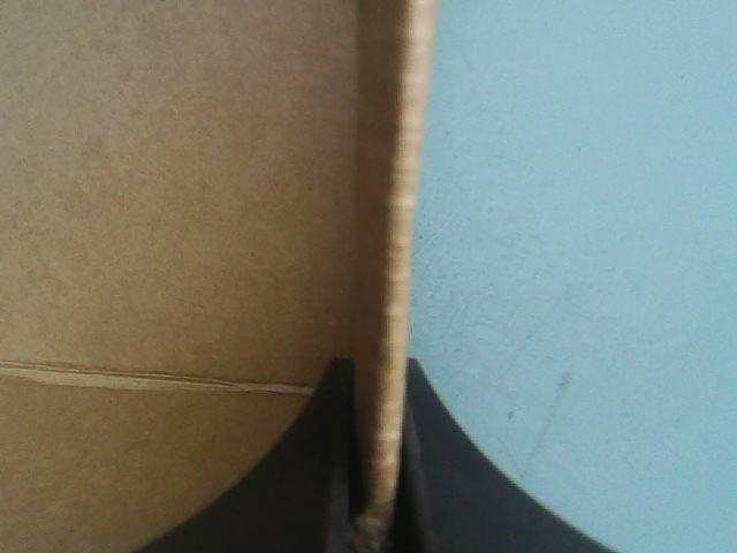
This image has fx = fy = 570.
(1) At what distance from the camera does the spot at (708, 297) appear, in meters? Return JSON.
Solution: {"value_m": 0.350}
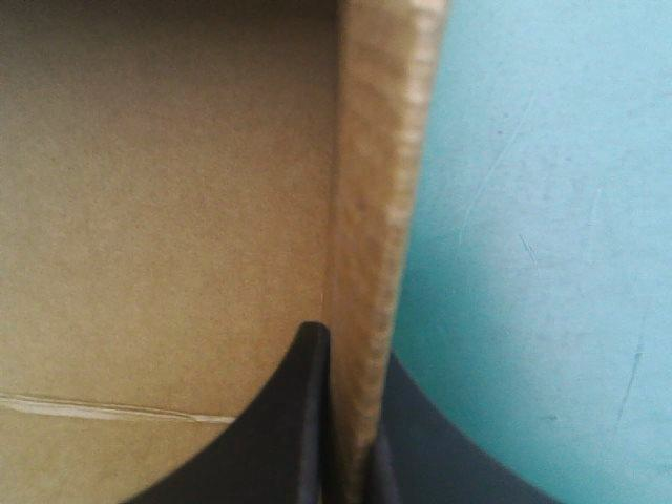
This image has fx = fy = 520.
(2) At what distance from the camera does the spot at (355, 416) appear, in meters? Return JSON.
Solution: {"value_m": 0.081}
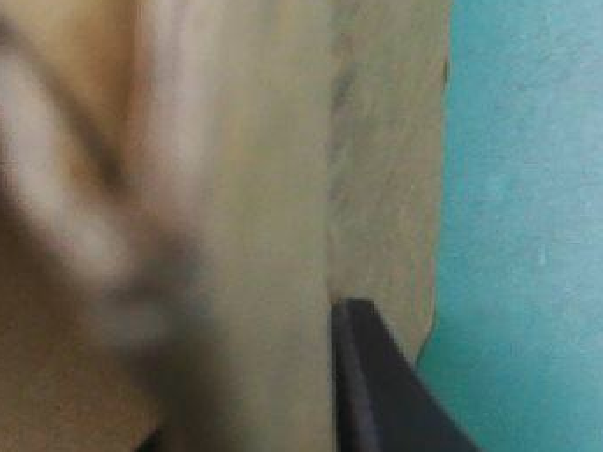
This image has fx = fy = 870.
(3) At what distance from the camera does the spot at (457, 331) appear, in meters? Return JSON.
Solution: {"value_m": 0.203}
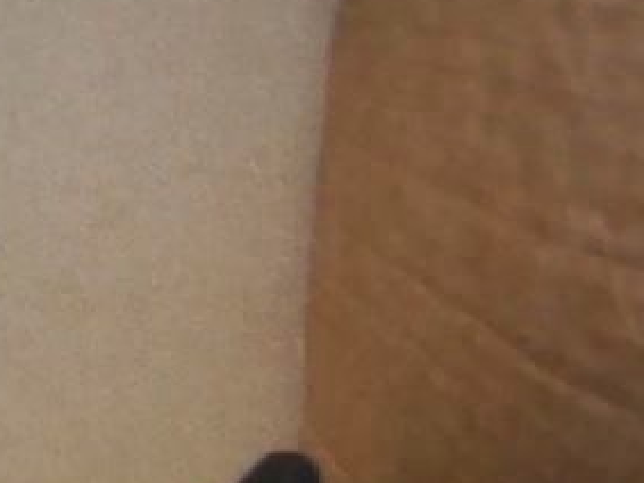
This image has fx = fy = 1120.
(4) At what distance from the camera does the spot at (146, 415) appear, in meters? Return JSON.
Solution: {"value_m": 0.226}
